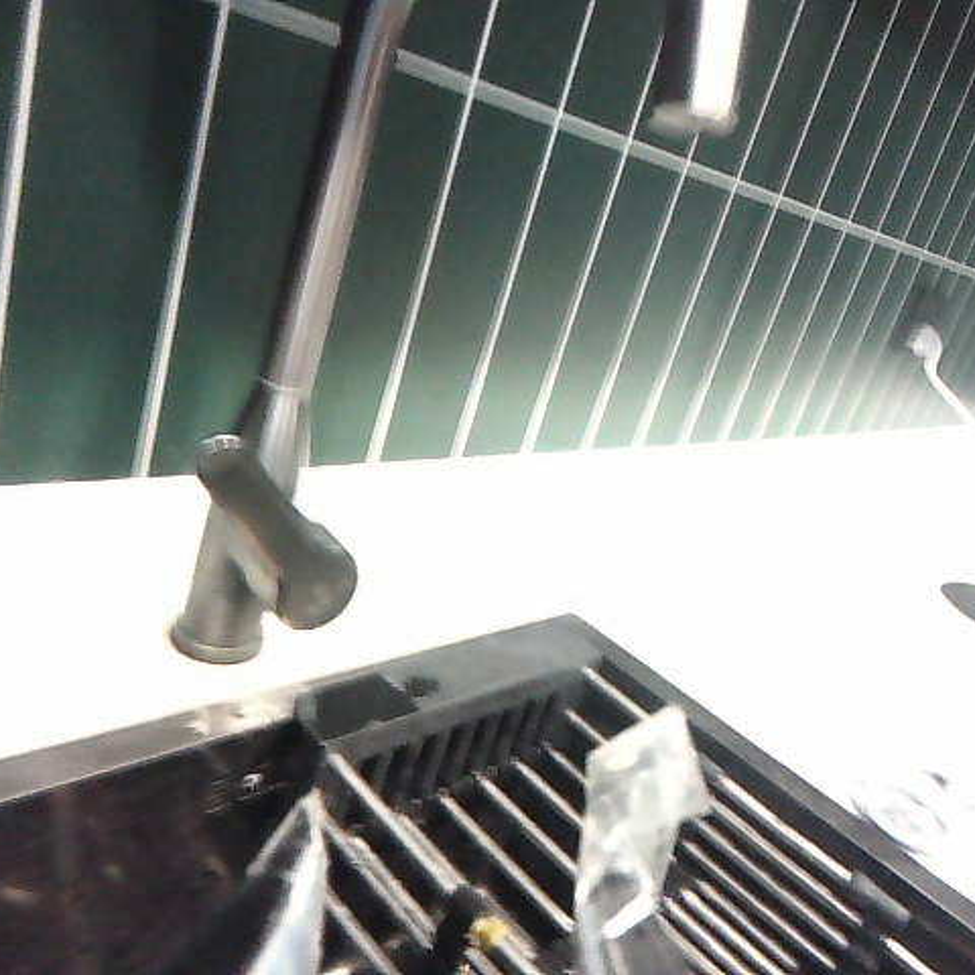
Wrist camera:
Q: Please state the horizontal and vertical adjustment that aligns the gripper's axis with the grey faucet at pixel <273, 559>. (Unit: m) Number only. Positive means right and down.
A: [-0.102, 0.129]
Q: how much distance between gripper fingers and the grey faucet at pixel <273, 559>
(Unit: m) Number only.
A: 0.300
